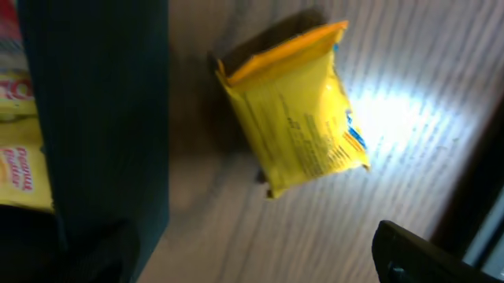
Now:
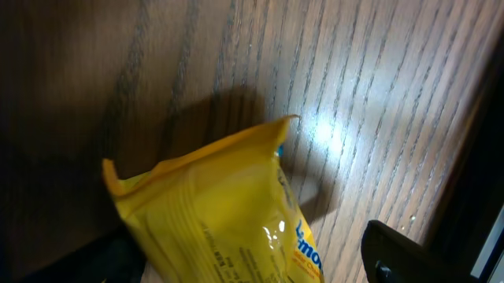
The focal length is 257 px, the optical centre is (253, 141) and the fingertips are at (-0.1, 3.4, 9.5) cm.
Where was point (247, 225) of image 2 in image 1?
[312, 97]
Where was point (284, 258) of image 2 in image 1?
[336, 126]
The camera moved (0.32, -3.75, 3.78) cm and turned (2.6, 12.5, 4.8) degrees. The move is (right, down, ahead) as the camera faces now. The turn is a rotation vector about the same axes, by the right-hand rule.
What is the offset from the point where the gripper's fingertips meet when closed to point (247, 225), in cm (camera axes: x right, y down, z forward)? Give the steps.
Match in image 1: (312, 97)
Lens distortion: small
Corrected for the turn = (312, 97) rotated by (-2.6, -12.5, -4.8) degrees = (252, 108)
Disparity in y = 108 - 225 = -117 px
Pixels from centre = 108 - 141 = -33 px
Depth = (focal length × move down - pixels from centre × move ahead) / disparity = (257 × (-3.75) - (-33) × 3.78) / (-117) = (-963.75 - (-124.74)) / (-117) = -839.01 / (-117) = 7.2 cm
Right of the camera = (x - centre x) × depth / focal length = (247 - 253) × 7.2 / 257 = -0.2 cm
Down from the camera = (y - centre y) × depth / focal length = (225 - 141) × 7.2 / 257 = 2.4 cm
From the fingertips = (right, down, depth) - fingertips = (-0.2, 2.4, 7.2) - (-0.1, 3.4, 9.5) = (-0.1, -1.0, -2.3) cm
Between the fingers? no
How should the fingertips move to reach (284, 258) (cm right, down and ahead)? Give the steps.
Match in image 1: (336, 126)
Lens distortion: small
Corrected for the turn = (336, 126) rotated by (-2.6, -12.5, -4.8) degrees = (276, 134)
Disparity in y = 134 - 258 = -124 px
Pixels from centre = 134 - 141 = -7 px
Depth = (focal length × move down - pixels from centre × move ahead) / disparity = (257 × (-3.75) - (-7) × 3.78) / (-124) = (-963.75 - (-26.46)) / (-124) = -937.29 / (-124) = 7.6 cm
Right of the camera = (x - centre x) × depth / focal length = (284 - 253) × 7.6 / 257 = 0.9 cm
Down from the camera = (y - centre y) × depth / focal length = (258 - 141) × 7.6 / 257 = 3.5 cm
From the fingertips = (right, down, depth) - fingertips = (0.9, 3.5, 7.6) - (-0.1, 3.4, 9.5) = (1.0, 0.1, -1.9) cm
Between the fingers? yes
